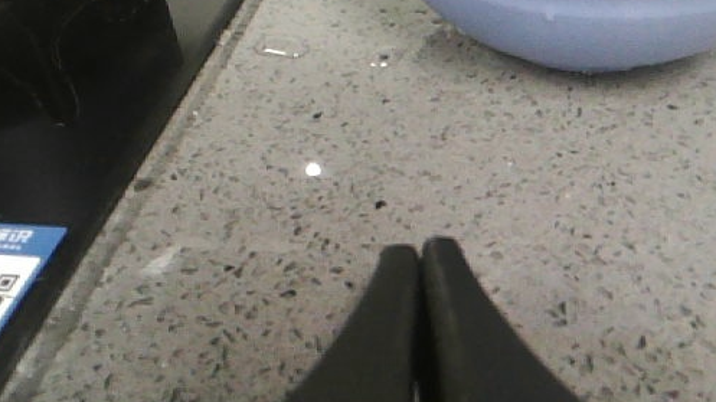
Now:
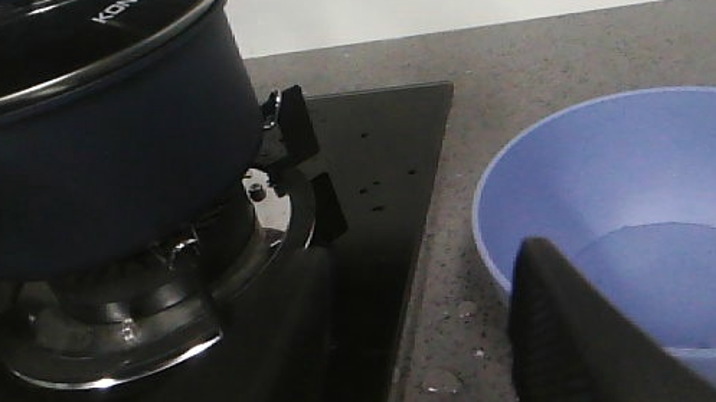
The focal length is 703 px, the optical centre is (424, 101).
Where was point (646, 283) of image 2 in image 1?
out of view
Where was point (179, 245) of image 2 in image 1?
out of view
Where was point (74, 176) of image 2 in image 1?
out of view
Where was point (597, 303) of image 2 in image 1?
on the gripper
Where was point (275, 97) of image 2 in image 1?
out of view
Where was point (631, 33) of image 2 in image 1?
out of view
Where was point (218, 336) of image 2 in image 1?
out of view
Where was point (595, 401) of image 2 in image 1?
on the gripper
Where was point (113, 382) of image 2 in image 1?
out of view
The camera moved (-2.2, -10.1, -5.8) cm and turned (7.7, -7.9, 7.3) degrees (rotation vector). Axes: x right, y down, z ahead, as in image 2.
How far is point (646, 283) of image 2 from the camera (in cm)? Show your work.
Match in image 1: out of view, so can't triangulate
Depth ≈ 31.0 cm
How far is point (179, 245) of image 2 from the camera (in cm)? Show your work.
Match in image 1: out of view, so can't triangulate
Depth ≈ 30.7 cm
